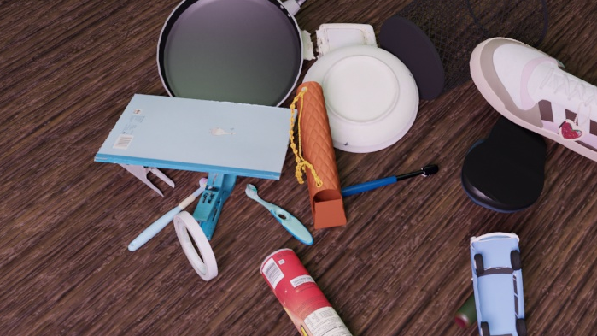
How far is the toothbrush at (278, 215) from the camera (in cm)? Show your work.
Edge pixels: (246, 184), (313, 243)
Physical size across the view ≈ 12.2 cm
Apparent size = √((313 - 246)² + (243 - 184)²) = 89 px
Focal length ≈ 780 px
Distance = focal length · physical size / apparent size = 780 · 12.2 / 89 = 106.9 cm
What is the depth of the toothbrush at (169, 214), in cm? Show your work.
Edge pixels: (129, 250), (206, 181)
Physical size across the view ≈ 14.3 cm
Apparent size = √((206 - 129)² + (250 - 181)²) = 103 px
Distance = focal length · physical size / apparent size = 780 · 14.3 / 103 = 108.3 cm
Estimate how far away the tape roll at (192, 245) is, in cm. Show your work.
Edge pixels: (177, 213), (214, 277)
Physical size across the view ≈ 9.3 cm
Apparent size = √((214 - 177)² + (277 - 213)²) = 74 px
Distance = focal length · physical size / apparent size = 780 · 9.3 / 74 = 98.0 cm
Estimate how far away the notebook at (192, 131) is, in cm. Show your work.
Edge pixels: (111, 129), (288, 147)
Physical size across the view ≈ 25.2 cm
Apparent size = √((288 - 111)² + (147 - 129)²) = 178 px
Distance = focal length · physical size / apparent size = 780 · 25.2 / 178 = 110.4 cm
